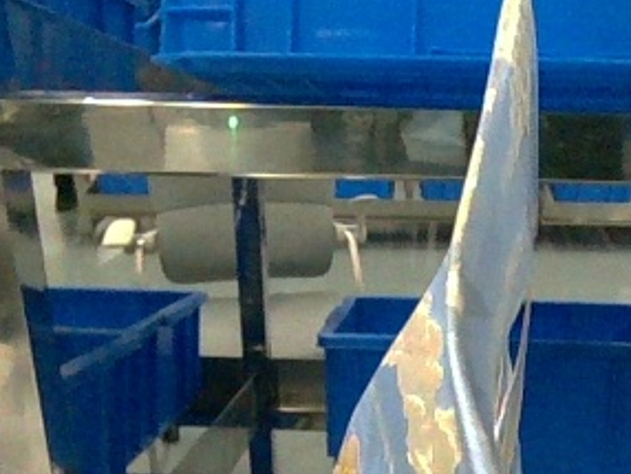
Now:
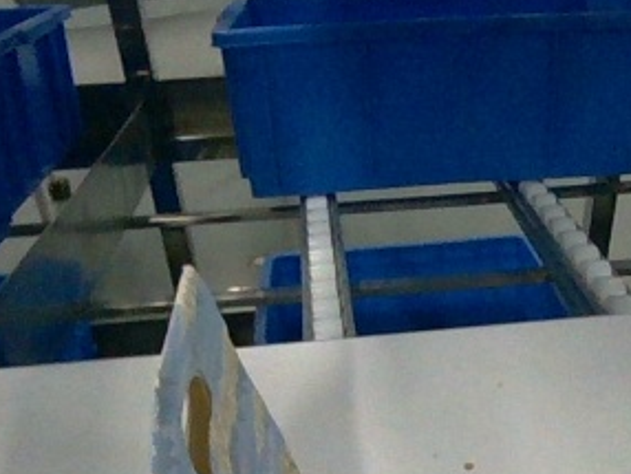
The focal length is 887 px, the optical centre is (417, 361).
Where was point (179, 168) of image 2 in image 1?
[277, 435]
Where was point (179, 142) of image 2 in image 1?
[280, 412]
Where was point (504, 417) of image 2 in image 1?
out of view
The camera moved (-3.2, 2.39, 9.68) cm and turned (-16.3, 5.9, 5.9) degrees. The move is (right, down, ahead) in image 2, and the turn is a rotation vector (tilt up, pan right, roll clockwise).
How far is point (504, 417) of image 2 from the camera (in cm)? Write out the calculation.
Match in image 1: out of view, so can't triangulate
Depth ≈ 48.1 cm
